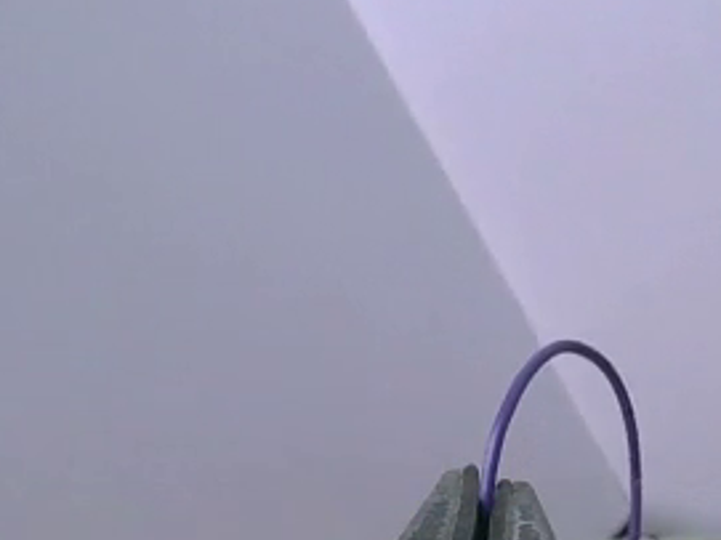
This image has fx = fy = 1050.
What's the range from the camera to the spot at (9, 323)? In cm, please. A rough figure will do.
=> 68 cm.
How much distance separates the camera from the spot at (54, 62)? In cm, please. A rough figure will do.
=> 73 cm.
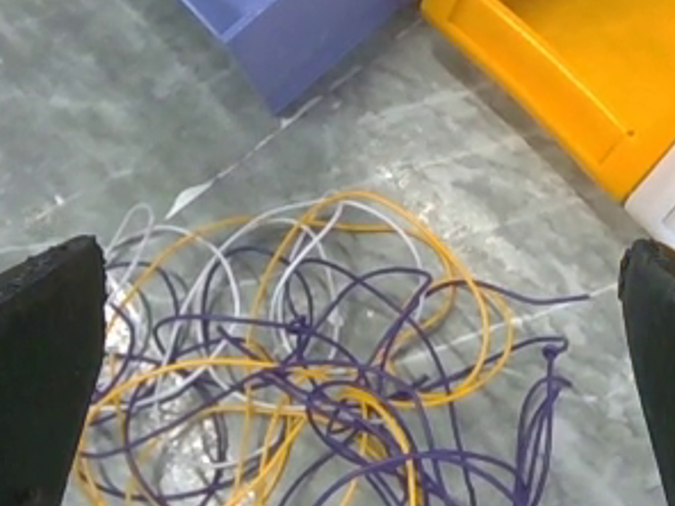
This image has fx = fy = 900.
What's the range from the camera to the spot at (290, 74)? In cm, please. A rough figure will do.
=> 39 cm.
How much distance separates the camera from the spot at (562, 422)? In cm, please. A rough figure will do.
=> 35 cm.
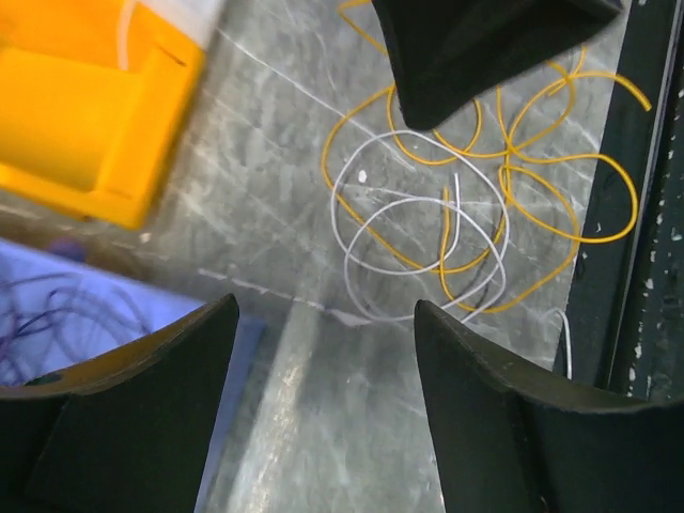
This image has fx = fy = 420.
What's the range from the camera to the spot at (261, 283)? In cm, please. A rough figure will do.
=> 25 cm.
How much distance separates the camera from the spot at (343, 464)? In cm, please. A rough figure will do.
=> 23 cm.
